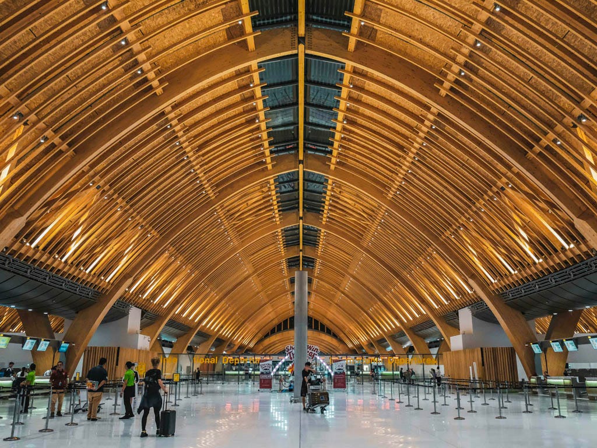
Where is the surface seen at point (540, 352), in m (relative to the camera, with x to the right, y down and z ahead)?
(13.01, 6.89, 26.44)

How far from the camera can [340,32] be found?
18297mm

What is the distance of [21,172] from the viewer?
17.1 meters

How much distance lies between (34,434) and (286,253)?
36.1 meters

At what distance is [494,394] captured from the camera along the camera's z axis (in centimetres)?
2964

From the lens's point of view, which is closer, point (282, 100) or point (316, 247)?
point (282, 100)

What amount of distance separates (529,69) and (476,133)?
3.86 meters

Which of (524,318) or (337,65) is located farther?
(524,318)

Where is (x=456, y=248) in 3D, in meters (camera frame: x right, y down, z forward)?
(8.91, 1.39, 27.64)

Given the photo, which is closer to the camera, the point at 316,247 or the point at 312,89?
the point at 312,89

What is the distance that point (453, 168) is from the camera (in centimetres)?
2173

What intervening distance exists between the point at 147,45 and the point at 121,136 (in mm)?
3816

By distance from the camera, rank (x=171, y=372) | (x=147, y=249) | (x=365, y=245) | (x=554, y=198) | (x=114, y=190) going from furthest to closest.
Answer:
1. (x=171, y=372)
2. (x=365, y=245)
3. (x=147, y=249)
4. (x=114, y=190)
5. (x=554, y=198)

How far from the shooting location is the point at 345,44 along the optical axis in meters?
18.4

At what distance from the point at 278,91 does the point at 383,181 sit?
7884 millimetres

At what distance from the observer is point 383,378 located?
163ft

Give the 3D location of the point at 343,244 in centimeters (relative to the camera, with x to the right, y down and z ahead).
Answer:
(362, 163, 3988)

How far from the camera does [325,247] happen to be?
4391 cm

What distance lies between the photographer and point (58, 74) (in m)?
14.2

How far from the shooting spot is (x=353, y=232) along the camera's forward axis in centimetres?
3666

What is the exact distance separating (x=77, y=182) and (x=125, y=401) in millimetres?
8944

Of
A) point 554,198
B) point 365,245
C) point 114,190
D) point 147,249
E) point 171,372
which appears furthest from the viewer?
point 171,372

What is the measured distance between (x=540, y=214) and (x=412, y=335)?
2984cm
